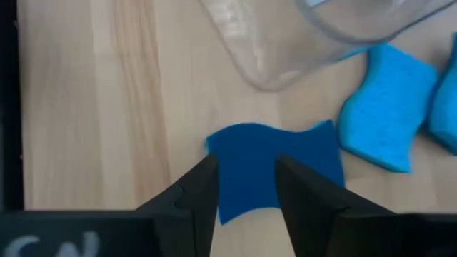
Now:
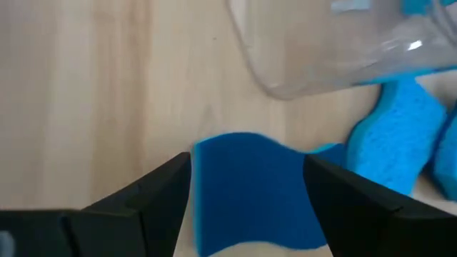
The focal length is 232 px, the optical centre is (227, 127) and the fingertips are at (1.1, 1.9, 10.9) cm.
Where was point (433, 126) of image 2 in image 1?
[424, 88]
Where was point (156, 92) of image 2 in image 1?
[170, 104]
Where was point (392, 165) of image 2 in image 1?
[384, 130]
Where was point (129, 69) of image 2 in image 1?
[147, 90]
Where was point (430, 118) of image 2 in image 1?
[421, 80]
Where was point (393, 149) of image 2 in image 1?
[384, 116]
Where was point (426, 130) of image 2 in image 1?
[418, 92]
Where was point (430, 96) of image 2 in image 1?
[417, 60]
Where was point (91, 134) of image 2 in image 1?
[128, 144]
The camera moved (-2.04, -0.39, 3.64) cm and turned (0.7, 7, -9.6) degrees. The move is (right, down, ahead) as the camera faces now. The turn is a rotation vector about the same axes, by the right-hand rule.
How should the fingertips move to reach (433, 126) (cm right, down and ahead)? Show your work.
Match in image 1: (424, 88)
Lens distortion: small
Corrected for the turn = (424, 88) rotated by (-0.7, -7, 9.6) degrees = (383, 122)
Parallax in x = 383 - 433 = -50 px
Pixels from centre = 383 - 227 = 156 px
Depth = (focal length · move right - pixels from centre · move ahead) / parallax = (232 · (-2.04) - 156 · 3.64) / (-50) = (-473.28 - 567.84) / (-50) = -1041.12 / (-50) = 20.8 cm
Right of the camera ≈ 18.6 cm
Down from the camera ≈ 0.0 cm
From the fingertips = (right, down, depth) - fingertips = (18.6, 0.0, 20.8) - (1.1, 1.9, 10.9) = (17.5, -1.9, 9.9) cm
Between the fingers? no
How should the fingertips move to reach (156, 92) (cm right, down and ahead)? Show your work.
Match in image 1: (170, 104)
Lens distortion: small
Corrected for the turn = (170, 104) rotated by (-0.7, -7, 9.6) degrees = (144, 94)
Parallax in x = 144 - 156 = -12 px
Pixels from centre = 144 - 227 = -83 px
Depth = (focal length · move right - pixels from centre · move ahead) / parallax = (232 · (-2.04) - (-83) · 3.64) / (-12) = (-473.28 - (-302.12)) / (-12) = -171.16 / (-12) = 14.3 cm
Right of the camera = (x - centre x) · depth / focal length = (156 - 227) · 14.3 / 232 = -4.4 cm
Down from the camera = (y - centre y) · depth / focal length = (92 - 127) · 14.3 / 232 = -2.2 cm
From the fingertips = (right, down, depth) - fingertips = (-4.4, -2.2, 14.3) - (1.1, 1.9, 10.9) = (-5.5, -4.1, 3.4) cm
Between the fingers? no
